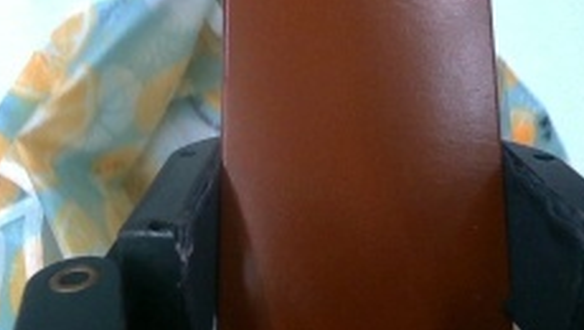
What's the additional depth of the bag at (72, 184) compared with the box at (356, 156) in centimeters? Round it. Reply in plain English. by 11 centimetres
depth from camera for the surface at (67, 189)
In centimeters, please. Round it. Reply in plain English. It's about 19 centimetres away.
What's the straight distance from the box at (356, 156) over to the bag at (72, 184) in centimeters? Round it. Reply in plain English. It comes to 14 centimetres.
What distance separates the surface at (67, 189) from the surface at (371, 280) in centimeters? Round it. Reply in plain English. The distance is about 14 centimetres.
